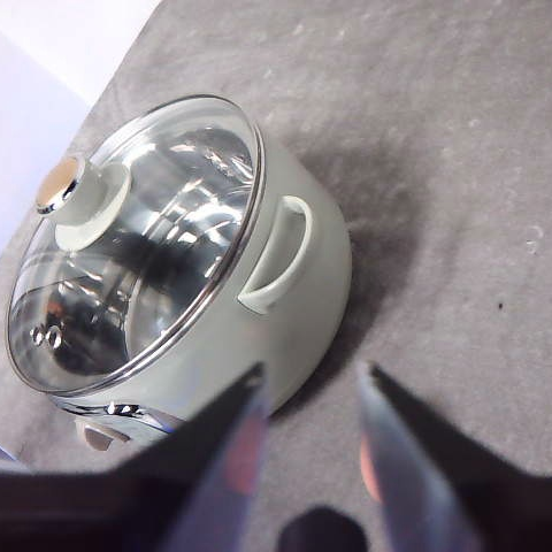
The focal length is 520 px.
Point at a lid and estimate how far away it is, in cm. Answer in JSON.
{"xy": [138, 238], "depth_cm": 47.1}
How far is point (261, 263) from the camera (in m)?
0.306
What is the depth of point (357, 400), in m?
0.367
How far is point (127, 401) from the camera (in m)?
0.324
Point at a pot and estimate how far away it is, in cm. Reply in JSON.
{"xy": [186, 261], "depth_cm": 48.1}
